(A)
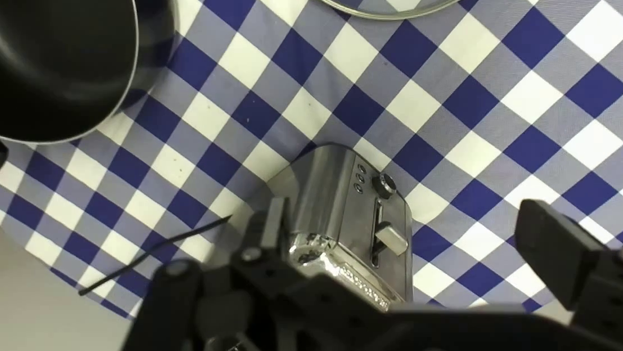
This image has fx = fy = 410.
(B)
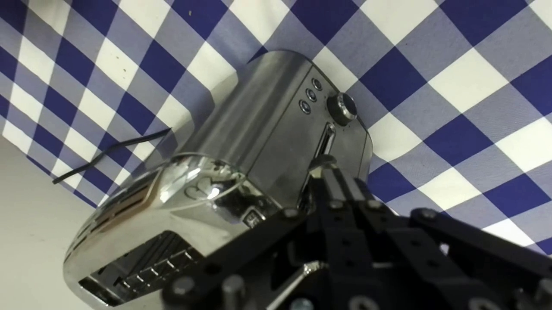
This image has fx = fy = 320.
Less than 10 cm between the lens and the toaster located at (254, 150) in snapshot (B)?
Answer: no
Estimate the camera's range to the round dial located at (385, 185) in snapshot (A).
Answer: It's roughly 43.1 cm from the lens.
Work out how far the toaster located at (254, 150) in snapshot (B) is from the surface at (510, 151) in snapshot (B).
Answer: That's roughly 25.3 cm.
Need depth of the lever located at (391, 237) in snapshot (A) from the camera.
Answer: About 35.0 cm from the camera.
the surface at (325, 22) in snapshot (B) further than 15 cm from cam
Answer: yes
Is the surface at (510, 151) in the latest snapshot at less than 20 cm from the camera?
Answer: no
